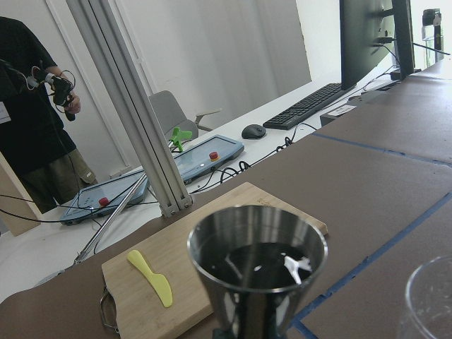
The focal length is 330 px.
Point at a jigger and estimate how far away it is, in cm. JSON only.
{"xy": [241, 245], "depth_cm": 20.9}
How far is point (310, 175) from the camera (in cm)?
67.7
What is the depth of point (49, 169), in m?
1.491
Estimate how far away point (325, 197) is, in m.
0.594
